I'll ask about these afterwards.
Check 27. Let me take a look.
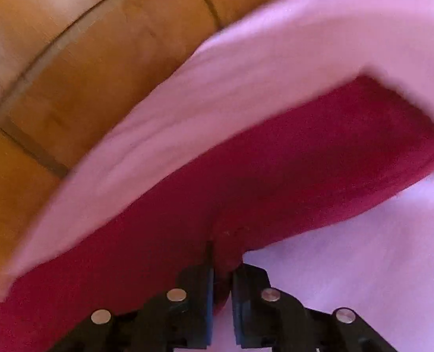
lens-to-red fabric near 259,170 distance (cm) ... 16.1
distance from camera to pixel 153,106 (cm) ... 34.3
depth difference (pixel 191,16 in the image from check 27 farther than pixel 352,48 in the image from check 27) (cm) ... 17.9
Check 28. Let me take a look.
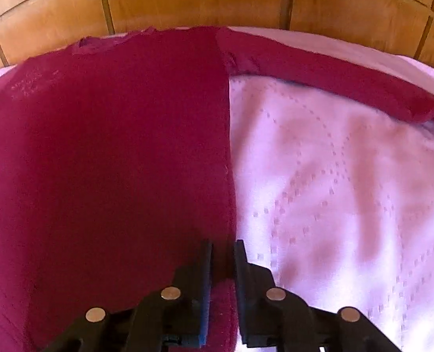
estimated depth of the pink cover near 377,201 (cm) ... 15.6
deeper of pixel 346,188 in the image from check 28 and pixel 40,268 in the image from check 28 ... pixel 346,188 in the image from check 28
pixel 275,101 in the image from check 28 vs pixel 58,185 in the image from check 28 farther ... pixel 275,101 in the image from check 28
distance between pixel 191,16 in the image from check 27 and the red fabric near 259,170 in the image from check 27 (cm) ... 38.3
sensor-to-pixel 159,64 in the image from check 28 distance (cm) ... 26.2
